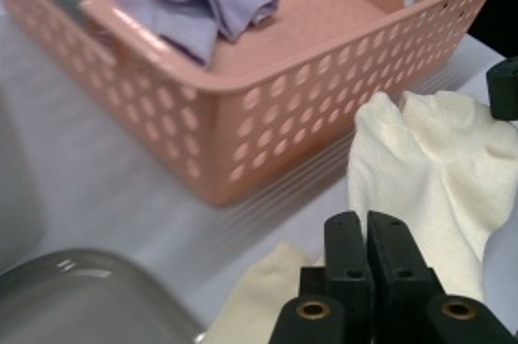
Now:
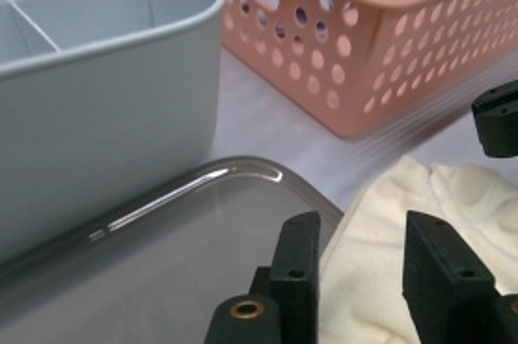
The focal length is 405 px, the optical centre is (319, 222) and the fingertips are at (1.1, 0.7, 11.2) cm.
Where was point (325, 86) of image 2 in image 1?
[182, 153]
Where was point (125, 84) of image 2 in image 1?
out of view
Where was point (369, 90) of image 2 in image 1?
[230, 161]
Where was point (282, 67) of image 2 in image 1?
[139, 124]
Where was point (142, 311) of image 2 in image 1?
out of view
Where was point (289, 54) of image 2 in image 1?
[142, 113]
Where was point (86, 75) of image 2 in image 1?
out of view
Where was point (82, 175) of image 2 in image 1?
out of view
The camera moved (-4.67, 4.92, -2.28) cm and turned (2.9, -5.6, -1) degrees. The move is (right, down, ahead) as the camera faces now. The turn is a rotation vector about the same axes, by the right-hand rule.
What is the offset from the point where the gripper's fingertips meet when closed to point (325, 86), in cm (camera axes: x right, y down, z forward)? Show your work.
In image 1: (182, 153)
Lens distortion: small
With the camera's turn undone = (182, 153) rotated by (-2.9, 5.6, 1) degrees = (227, 174)
Shift in x = 227 - 325 = -98 px
Pixels from centre = 227 - 319 = -92 px
Depth = (focal length × move right - pixels from centre × move ahead) / shift = (405 × (-4.67) - (-92) × (-2.28)) / (-98) = (-1891.35 - 209.76) / (-98) = -2101.11 / (-98) = 21.4 cm
Right of the camera = (x - centre x) × depth / focal length = (325 - 319) × 21.4 / 405 = 0.3 cm
Down from the camera = (y - centre y) × depth / focal length = (86 - 222) × 21.4 / 405 = -7.2 cm
From the fingertips = (right, down, depth) - fingertips = (0.3, -7.2, 21.4) - (1.1, 0.7, 11.2) = (-0.8, -7.9, 10.2) cm
Between the fingers? no
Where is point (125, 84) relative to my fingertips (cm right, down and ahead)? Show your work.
In image 1: out of view, so can't triangulate
Depth by eye ≈ 13.1 cm
Right of the camera = (x - centre x) × depth / focal length = (125 - 319) × 13.1 / 405 = -6.3 cm
Down from the camera = (y - centre y) × depth / focal length = (84 - 222) × 13.1 / 405 = -4.5 cm
From the fingertips = (right, down, depth) - fingertips = (-6.3, -4.5, 13.1) - (1.1, 0.7, 11.2) = (-7.4, -5.2, 1.9) cm
Between the fingers? no
